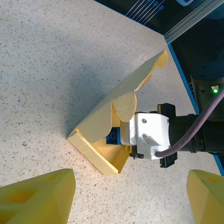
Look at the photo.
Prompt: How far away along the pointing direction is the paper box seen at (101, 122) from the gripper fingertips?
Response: ~147 millimeters

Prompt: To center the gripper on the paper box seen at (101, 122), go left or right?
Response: left

